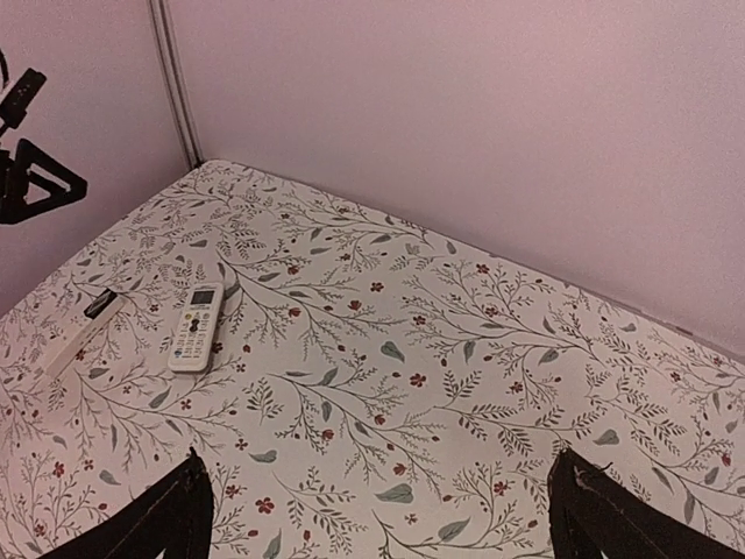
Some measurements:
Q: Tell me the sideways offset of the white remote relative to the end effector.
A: 207 millimeters left to line up with the white remote.
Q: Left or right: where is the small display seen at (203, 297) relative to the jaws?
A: My answer: left.
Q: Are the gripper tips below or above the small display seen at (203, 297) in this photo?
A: The gripper tips appear below the small display seen at (203, 297) in the photo.
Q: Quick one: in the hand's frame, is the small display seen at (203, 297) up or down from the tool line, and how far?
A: The TCP, moving up or down in gripper coordinates to center on the small display seen at (203, 297), needs to go 134 millimeters down.
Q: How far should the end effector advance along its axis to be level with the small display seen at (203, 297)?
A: Something like 350 millimeters.
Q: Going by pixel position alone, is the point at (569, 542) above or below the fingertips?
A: The point at (569, 542) appears below the fingertips in the photo.
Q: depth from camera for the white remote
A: 410 millimeters or so.
